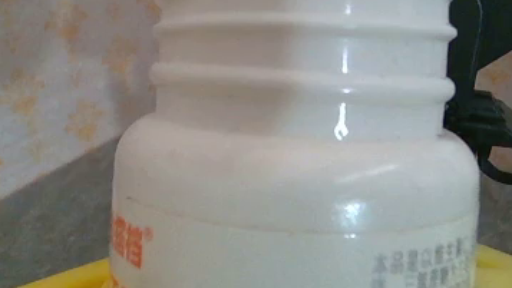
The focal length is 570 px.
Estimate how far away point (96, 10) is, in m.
0.677
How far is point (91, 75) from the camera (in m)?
0.681
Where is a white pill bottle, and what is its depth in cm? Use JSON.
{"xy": [293, 247], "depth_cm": 5.3}
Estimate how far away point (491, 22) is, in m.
0.205
